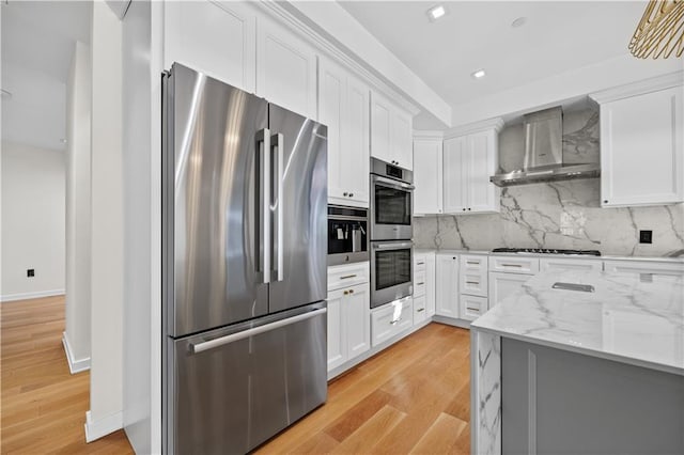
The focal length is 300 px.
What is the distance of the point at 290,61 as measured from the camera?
6.50ft

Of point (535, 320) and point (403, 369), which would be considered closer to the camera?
point (535, 320)

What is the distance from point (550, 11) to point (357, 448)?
3.30 meters

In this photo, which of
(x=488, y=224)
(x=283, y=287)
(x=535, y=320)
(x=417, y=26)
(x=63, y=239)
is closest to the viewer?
(x=535, y=320)

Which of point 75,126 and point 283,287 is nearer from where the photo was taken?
point 283,287

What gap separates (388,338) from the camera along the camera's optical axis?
288 cm

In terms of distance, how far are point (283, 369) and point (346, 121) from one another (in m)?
1.87

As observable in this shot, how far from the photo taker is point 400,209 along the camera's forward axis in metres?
3.14

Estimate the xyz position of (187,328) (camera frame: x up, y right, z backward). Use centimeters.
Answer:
(-44, -67, -131)

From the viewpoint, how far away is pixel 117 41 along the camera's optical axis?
1887 millimetres

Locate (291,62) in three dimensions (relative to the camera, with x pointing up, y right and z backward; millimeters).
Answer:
(1093, -336, -1989)

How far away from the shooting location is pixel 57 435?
1.75 meters

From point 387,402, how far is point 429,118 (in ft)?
9.97

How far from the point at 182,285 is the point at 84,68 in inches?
101

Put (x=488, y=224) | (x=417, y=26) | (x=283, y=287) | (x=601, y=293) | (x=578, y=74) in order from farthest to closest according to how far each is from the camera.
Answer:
(x=488, y=224), (x=578, y=74), (x=417, y=26), (x=283, y=287), (x=601, y=293)

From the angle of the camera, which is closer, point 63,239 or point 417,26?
point 417,26

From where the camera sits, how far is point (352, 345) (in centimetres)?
242

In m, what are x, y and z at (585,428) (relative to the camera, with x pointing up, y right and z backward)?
(-0.62, 0.74, -0.92)

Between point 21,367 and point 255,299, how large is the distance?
2.65 m

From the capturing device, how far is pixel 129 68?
1716 millimetres

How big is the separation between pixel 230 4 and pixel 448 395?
281cm

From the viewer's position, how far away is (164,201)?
1.37 meters

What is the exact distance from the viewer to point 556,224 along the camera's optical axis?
11.5 feet
